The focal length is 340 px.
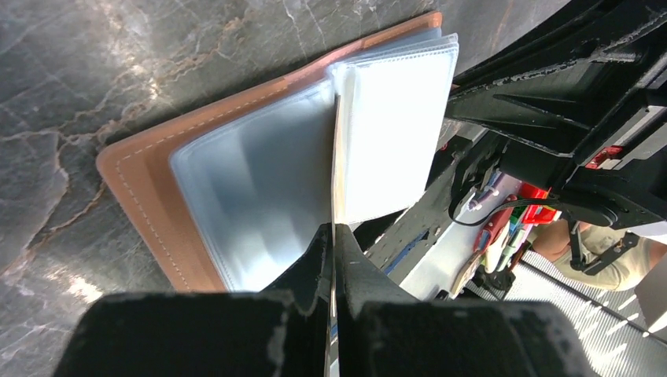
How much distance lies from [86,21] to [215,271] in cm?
9.1

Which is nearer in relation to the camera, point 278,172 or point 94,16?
point 94,16

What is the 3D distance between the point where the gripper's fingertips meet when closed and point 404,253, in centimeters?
17.8

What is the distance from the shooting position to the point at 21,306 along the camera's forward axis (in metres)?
0.088

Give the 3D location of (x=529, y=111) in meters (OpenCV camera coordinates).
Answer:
(0.105, -0.044, 0.186)

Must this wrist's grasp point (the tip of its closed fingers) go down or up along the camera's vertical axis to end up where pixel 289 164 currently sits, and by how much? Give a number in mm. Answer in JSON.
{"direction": "up", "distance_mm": 28}

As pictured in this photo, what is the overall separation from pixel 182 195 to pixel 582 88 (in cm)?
18.9

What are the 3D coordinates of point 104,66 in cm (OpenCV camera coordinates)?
(-5.4, -2.8, 7.7)

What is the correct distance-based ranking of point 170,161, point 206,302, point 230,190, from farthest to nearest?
point 230,190, point 170,161, point 206,302

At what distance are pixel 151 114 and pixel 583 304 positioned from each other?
4.866m

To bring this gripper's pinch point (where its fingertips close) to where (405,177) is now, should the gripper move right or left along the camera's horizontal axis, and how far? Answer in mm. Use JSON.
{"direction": "right", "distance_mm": 39}

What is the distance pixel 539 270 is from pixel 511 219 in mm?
3744

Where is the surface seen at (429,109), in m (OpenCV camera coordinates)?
(0.044, -0.039, 0.166)

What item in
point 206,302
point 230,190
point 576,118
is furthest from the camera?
point 576,118

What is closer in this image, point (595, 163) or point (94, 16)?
point (94, 16)

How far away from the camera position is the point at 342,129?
0.482 feet

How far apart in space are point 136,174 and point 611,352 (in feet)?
15.984

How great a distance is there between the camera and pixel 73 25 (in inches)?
2.75

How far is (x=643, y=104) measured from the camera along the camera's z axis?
0.144 metres

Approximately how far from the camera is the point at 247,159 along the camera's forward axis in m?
0.118

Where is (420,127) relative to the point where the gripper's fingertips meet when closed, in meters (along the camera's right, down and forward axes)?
(0.043, -0.050, 0.022)

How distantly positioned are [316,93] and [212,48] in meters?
0.044

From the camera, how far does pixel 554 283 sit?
3855mm

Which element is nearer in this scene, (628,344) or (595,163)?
(595,163)

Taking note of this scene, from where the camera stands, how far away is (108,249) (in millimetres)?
98

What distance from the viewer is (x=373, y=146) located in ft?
0.536

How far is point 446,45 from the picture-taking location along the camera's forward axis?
0.484 feet
